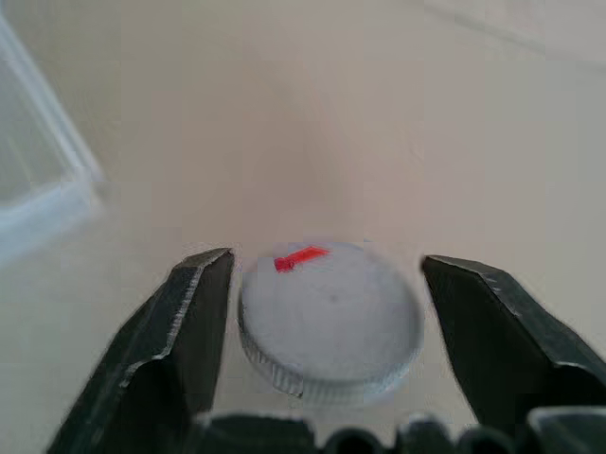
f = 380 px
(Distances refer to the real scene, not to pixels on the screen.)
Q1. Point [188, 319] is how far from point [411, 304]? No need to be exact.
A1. About 52 mm

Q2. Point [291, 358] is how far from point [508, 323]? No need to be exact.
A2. About 41 mm

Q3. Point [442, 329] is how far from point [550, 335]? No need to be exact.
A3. About 28 mm

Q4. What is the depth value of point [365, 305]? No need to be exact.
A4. About 89 mm

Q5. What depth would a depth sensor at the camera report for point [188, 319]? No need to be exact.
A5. About 66 mm

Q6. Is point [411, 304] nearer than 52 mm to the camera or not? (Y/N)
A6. N

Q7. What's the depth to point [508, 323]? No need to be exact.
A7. About 65 mm

